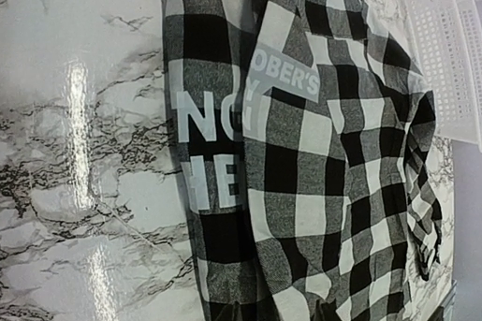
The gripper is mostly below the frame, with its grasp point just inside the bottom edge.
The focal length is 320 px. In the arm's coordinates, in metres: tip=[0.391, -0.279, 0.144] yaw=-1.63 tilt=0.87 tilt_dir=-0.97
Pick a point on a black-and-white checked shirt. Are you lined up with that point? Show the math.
Black-and-white checked shirt: at (303, 109)
Where the gripper would land if it went straight down: (139, 243)
Offset right in the picture ≈ 0.124 m
Offset up in the picture ≈ 0.098 m
Picture right, in the arm's axes = (cos(yaw), sin(yaw)) = (cos(-1.63), sin(-1.63)) = (-0.059, -0.998)
Picture up, in the arm's axes = (-sin(yaw), cos(yaw)) = (0.998, -0.059)
Move = offset right × picture right + offset up × picture up = 0.124 × (-0.059, -0.998) + 0.098 × (0.998, -0.059) = (0.090, -0.130) m
Target = tip + move = (0.391, -0.279) + (0.090, -0.130) = (0.481, -0.409) m
Length of the move = √(0.090² + (-0.130)²) = 0.158 m
Lined up (within 0.02 m)? 0.158 ≥ 0.02, so no
